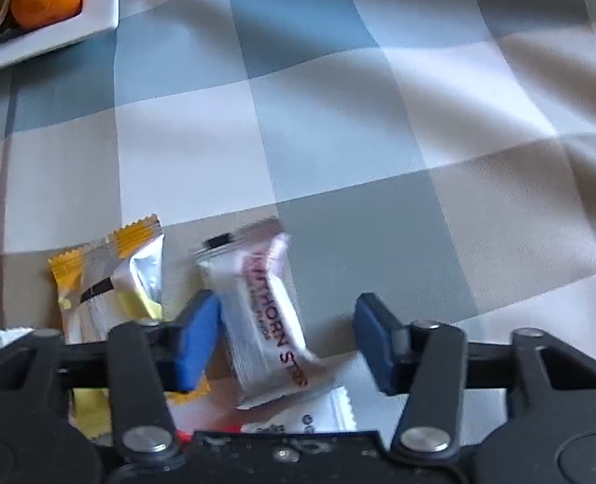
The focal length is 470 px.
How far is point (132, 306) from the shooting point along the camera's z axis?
15.5 cm

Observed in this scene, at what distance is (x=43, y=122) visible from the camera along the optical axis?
0.200 meters

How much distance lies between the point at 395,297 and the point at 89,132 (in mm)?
150

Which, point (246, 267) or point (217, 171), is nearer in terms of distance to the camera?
point (246, 267)

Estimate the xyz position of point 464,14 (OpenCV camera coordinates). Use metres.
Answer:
(0.085, -0.112, 0.209)

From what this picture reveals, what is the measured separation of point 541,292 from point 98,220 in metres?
0.180

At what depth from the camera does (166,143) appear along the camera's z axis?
19.5cm

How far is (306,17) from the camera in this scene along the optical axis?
212 mm

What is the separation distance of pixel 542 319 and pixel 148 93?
0.194 metres

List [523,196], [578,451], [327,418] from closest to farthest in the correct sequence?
[578,451] < [327,418] < [523,196]

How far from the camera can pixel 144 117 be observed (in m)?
0.199

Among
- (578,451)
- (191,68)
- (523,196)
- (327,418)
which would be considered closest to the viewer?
(578,451)

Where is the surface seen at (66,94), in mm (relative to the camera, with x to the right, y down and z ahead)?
(-114, -70, 204)

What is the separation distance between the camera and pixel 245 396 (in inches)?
5.94

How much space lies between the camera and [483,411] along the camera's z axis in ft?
0.480

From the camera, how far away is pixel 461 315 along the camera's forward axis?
167mm

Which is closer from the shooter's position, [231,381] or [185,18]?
[231,381]

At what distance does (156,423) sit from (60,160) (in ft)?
0.561

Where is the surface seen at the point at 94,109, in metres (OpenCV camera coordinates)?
(-0.095, -0.060, 0.201)

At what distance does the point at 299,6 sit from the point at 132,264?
14.8cm

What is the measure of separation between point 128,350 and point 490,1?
23.1 centimetres

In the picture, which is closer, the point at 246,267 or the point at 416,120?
the point at 246,267

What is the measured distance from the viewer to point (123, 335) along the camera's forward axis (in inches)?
3.47
